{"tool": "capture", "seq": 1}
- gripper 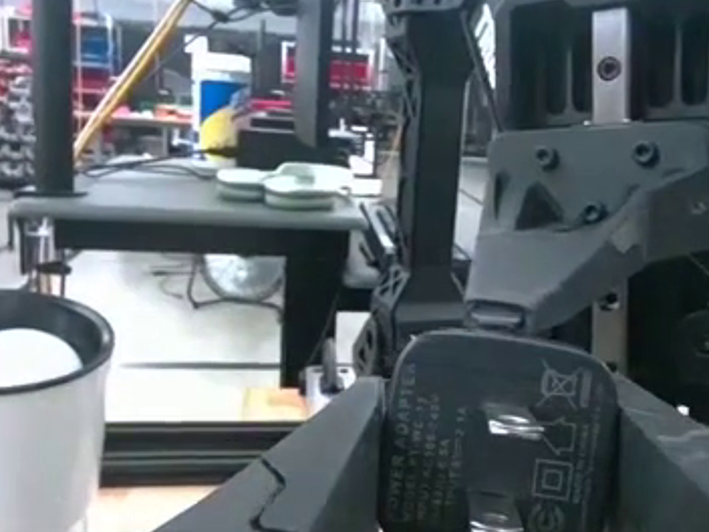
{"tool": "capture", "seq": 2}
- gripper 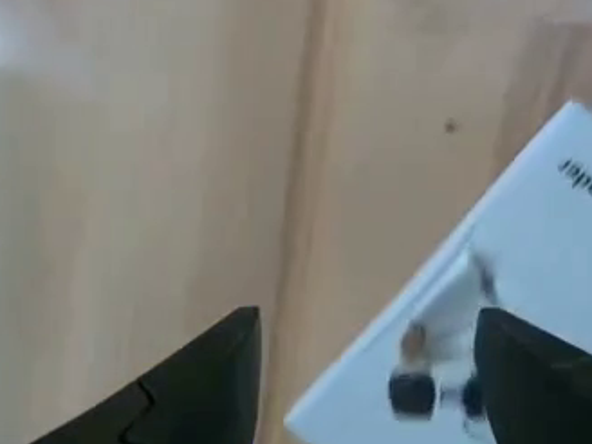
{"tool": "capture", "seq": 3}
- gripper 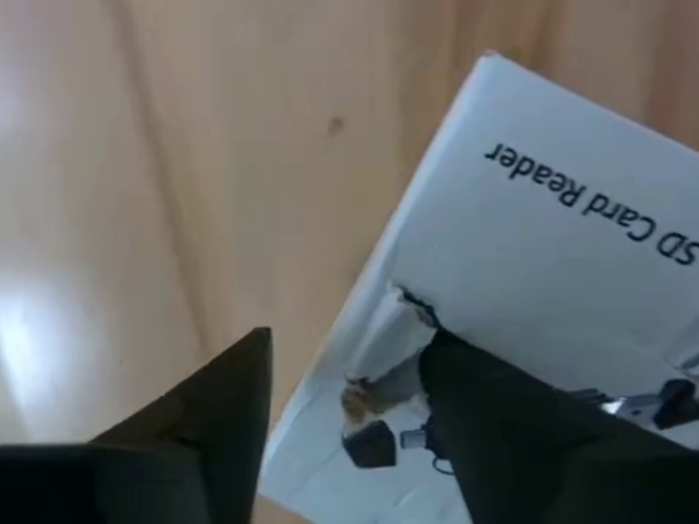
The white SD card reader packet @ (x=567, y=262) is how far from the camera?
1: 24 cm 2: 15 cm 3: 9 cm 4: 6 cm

3

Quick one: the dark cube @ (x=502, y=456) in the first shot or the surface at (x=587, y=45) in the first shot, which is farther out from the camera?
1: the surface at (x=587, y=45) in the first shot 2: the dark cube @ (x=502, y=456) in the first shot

1

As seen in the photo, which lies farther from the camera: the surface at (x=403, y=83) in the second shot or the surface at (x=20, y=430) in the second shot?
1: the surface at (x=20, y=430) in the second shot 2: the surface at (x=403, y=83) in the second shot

1

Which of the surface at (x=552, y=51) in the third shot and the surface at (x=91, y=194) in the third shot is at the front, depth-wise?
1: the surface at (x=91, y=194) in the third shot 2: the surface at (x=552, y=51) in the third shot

2

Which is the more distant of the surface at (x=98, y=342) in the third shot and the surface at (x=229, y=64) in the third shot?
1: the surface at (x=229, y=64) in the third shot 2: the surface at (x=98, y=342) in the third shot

2

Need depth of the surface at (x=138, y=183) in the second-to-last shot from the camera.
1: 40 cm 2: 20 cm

2

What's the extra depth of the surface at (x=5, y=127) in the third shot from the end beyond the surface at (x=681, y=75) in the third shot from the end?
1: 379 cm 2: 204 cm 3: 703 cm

1

